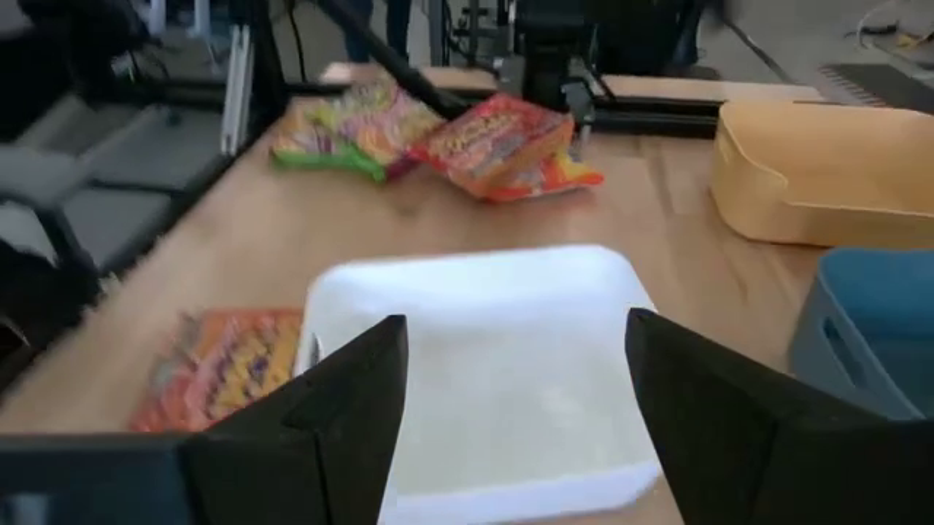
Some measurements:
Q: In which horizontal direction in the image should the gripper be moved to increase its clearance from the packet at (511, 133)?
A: Left
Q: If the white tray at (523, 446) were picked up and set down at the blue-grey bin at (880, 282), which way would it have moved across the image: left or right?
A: Right
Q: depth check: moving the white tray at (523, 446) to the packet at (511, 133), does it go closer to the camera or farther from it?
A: Farther
